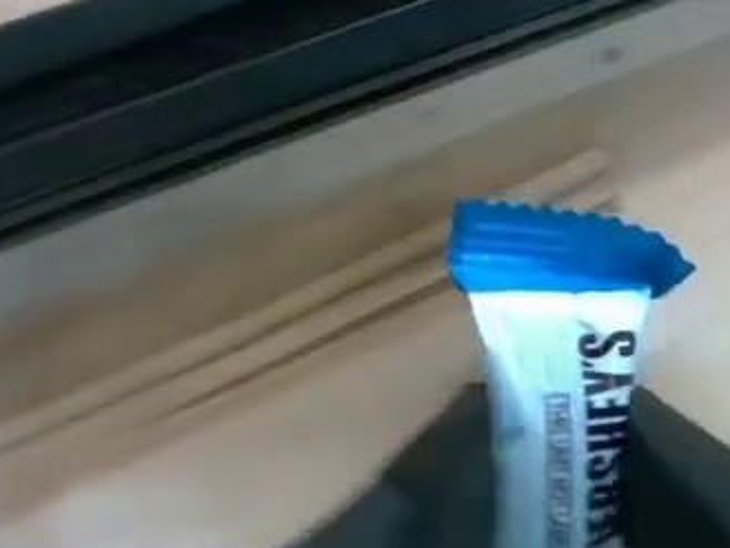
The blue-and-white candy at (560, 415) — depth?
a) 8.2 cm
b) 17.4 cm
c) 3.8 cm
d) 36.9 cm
a

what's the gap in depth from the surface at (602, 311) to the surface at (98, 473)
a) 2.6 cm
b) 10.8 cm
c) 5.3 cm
a

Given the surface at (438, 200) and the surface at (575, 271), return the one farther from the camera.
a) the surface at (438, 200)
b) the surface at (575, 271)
a

